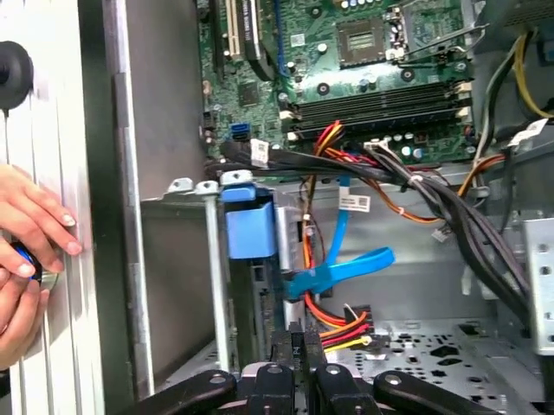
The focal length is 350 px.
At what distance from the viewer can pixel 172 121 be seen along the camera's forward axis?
0.28 metres

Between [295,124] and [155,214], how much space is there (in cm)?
14.8

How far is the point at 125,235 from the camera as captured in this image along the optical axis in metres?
0.19

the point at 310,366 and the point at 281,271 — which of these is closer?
the point at 310,366

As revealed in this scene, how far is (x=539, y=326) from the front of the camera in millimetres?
152

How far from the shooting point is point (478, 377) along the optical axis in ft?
0.71

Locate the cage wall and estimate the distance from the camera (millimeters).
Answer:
(173, 285), 259 millimeters

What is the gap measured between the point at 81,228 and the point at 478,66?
44.1cm

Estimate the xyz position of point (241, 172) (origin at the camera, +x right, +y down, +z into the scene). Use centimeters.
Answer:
(-1.8, -2.1, 18.5)

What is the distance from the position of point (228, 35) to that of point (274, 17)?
0.05 metres

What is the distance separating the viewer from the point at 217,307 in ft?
0.63

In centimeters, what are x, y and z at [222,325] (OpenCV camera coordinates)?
(-3.0, 6.4, 19.1)

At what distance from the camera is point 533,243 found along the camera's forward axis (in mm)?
152

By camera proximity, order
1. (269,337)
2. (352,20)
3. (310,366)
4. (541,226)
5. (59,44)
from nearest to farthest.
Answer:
(310,366), (541,226), (269,337), (352,20), (59,44)

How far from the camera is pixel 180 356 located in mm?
252

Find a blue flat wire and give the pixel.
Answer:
(342, 268)

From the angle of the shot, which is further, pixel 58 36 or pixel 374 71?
pixel 58 36

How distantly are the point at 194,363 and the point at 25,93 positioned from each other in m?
0.40

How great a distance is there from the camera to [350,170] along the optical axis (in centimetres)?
25.1
